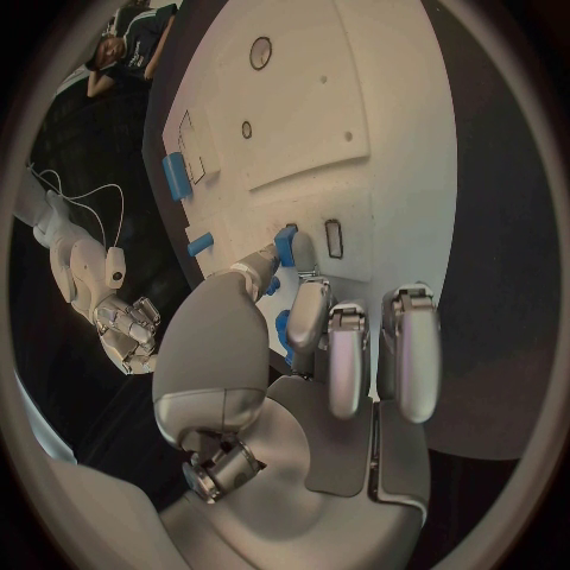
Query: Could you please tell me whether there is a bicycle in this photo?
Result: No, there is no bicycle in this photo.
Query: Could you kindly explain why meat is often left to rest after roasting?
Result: Resting lets the juices settle back through the meat, so less is lost when it is carved.
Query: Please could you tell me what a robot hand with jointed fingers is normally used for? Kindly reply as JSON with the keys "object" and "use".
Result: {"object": "robot hand", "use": "gripping and handling objects"}
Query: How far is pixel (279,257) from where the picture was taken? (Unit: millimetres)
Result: 124
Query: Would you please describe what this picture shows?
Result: A metallic grey robot hand reaches over a pale table holding blue pieces and boards with dark-outlined shapes, while another robot arm and a person appear off to the left.
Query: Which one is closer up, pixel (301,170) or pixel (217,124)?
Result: pixel (301,170)
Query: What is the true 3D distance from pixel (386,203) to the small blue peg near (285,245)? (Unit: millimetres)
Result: 73
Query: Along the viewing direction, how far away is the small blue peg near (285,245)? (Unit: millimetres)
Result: 118
